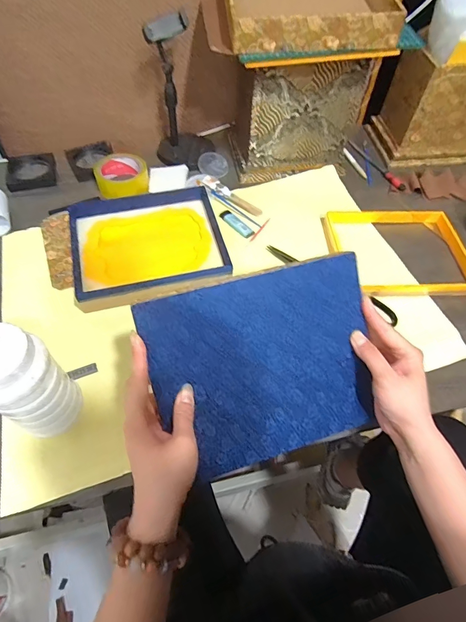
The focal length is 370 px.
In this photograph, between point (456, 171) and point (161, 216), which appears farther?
point (456, 171)

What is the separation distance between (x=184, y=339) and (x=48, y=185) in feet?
1.808

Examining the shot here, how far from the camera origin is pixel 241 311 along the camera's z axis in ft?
1.261

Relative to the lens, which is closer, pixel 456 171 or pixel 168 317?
pixel 168 317

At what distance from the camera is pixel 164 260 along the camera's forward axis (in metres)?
0.629

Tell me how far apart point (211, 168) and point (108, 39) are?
29.2 centimetres

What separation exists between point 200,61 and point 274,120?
0.202 meters

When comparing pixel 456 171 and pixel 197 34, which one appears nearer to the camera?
pixel 197 34

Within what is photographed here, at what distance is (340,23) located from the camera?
1.716 feet

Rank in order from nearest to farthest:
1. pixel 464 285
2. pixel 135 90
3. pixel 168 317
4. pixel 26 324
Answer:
pixel 168 317 < pixel 26 324 < pixel 464 285 < pixel 135 90

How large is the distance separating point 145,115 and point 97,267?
1.301 ft

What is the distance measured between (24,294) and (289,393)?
445mm

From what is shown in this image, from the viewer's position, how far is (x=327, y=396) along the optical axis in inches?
16.85

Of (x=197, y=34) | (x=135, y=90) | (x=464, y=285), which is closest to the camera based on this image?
(x=464, y=285)

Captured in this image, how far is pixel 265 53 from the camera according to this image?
54.5cm

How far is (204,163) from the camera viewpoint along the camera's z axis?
0.773 metres

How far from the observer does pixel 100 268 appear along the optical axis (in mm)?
605

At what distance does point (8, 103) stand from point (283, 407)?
0.781 m

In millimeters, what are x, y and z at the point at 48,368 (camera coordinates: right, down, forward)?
(-195, 61, 388)

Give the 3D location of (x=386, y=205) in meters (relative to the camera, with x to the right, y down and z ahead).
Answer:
(0.309, -0.212, 0.736)

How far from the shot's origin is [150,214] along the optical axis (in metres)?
0.671

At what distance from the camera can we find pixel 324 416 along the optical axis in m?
0.428

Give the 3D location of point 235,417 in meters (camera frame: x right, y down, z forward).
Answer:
(0.003, 0.116, 0.401)
